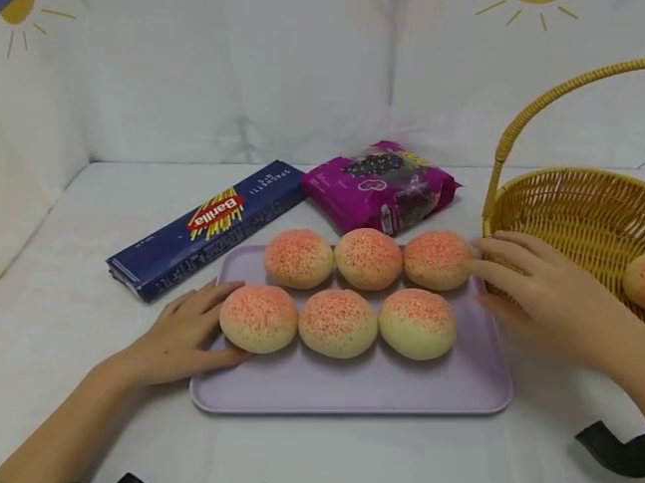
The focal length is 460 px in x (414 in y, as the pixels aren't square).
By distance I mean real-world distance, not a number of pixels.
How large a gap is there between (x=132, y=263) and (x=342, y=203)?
25.3cm

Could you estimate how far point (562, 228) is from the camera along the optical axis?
0.572 meters

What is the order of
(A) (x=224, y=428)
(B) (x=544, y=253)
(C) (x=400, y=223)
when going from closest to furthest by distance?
1. (B) (x=544, y=253)
2. (A) (x=224, y=428)
3. (C) (x=400, y=223)

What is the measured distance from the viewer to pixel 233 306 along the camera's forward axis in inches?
17.33

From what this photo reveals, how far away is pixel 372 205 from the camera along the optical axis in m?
0.533

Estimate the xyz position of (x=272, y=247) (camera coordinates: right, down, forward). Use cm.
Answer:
(-5.3, 0.7, 49.3)

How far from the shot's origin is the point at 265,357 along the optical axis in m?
0.469

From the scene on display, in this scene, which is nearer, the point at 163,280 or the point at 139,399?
the point at 139,399

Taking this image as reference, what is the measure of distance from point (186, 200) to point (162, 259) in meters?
0.152

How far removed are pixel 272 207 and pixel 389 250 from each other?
19.0cm

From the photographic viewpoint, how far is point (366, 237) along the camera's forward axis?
483 mm

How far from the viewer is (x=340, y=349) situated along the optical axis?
43.2 centimetres

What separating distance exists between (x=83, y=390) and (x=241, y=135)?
41.2cm

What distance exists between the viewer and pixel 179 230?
1.842ft

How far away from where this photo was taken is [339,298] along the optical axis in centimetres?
43.3

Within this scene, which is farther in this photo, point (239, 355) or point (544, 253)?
point (239, 355)

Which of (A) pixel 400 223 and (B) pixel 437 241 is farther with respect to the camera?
(A) pixel 400 223

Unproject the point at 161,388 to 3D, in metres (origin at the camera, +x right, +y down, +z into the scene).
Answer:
(-0.150, 0.153, 0.446)

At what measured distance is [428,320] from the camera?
0.418 m

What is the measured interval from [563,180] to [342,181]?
10.93 inches

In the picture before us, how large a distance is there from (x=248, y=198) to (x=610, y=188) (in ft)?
1.491

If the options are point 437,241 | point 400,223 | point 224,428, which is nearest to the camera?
point 224,428

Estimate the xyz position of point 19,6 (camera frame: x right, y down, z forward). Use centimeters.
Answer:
(-33.6, -29.1, 50.6)
